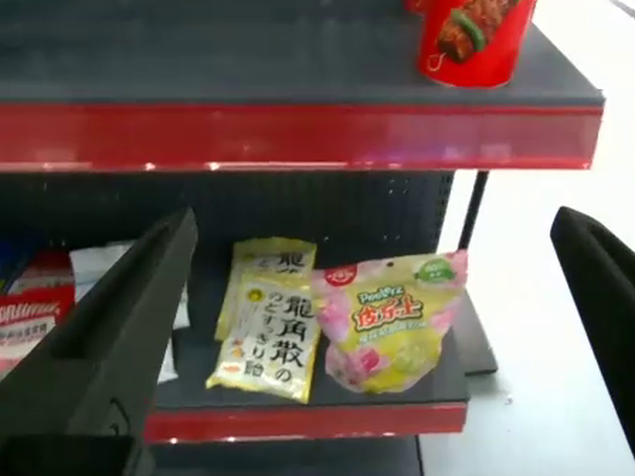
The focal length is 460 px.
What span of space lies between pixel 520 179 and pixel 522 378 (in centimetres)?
80.9

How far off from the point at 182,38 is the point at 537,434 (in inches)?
42.98

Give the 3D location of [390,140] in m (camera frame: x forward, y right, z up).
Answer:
(0.295, 0.047, 0.062)

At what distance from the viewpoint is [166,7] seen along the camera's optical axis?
432 mm

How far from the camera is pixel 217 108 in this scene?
0.934 feet

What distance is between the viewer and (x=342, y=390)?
604 millimetres

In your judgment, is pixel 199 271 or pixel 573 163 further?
pixel 199 271

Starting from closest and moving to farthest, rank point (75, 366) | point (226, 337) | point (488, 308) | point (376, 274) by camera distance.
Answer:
point (75, 366) → point (376, 274) → point (226, 337) → point (488, 308)

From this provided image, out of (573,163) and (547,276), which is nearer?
(573,163)

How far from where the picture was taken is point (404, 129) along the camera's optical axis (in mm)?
293

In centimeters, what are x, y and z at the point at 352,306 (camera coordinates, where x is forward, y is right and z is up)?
(52.1, 4.0, -7.7)

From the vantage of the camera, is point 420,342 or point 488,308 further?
point 488,308

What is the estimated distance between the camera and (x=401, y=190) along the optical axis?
73.7 cm

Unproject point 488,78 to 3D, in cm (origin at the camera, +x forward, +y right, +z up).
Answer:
(29.4, 11.0, 10.2)

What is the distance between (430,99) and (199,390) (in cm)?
48.0

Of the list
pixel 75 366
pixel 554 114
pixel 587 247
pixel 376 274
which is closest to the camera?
pixel 75 366

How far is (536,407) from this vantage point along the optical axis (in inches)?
42.78

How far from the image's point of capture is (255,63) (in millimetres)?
331

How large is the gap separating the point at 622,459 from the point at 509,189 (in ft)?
2.991

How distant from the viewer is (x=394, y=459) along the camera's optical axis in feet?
2.972

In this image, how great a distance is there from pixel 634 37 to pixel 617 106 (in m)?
0.806

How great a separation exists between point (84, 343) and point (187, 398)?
56.2 centimetres

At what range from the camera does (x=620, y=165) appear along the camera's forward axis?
1740mm
